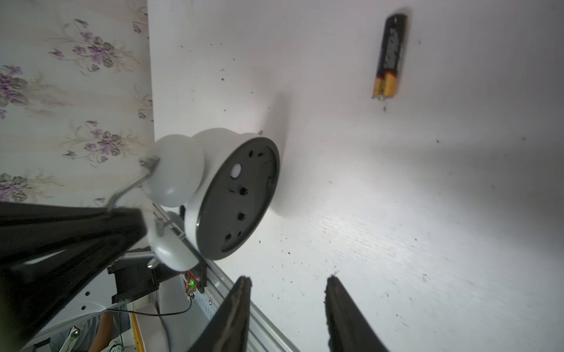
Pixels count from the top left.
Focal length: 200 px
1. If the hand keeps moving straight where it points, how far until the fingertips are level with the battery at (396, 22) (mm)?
99 millimetres.
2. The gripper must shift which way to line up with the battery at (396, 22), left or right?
Right.
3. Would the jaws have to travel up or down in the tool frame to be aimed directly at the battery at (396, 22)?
Up.
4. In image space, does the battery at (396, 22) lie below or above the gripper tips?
Above.
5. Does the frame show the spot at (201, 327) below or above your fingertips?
Below.
